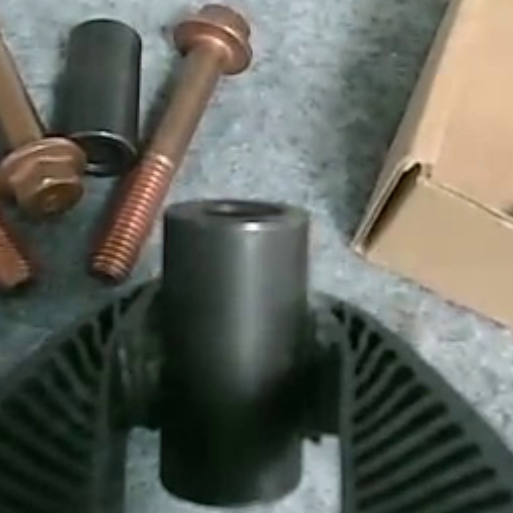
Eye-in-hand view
Measured along its longest side, the loose black sleeve is about 3.7 centimetres.
The straight-line distance between the box at (461, 241) and the loose black sleeve at (99, 87) is 8.5 centimetres.
The loose black sleeve is roughly 2.0 centimetres across.
